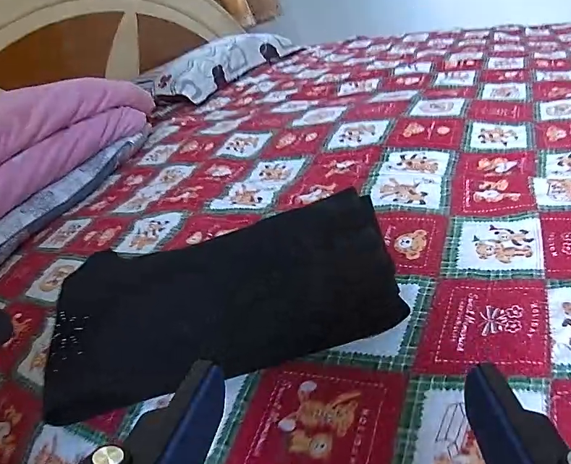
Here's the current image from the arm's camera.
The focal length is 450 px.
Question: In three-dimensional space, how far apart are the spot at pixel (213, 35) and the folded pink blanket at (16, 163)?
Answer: About 121.0 centimeters.

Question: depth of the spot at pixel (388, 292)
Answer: It's 27.9 centimeters away.

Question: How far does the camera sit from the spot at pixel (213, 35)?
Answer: Maybe 163.7 centimeters.

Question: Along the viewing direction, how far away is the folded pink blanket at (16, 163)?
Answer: Approximately 63.5 centimeters.

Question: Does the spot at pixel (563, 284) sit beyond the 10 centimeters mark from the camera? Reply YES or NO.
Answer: YES

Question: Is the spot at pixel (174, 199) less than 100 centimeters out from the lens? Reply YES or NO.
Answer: YES

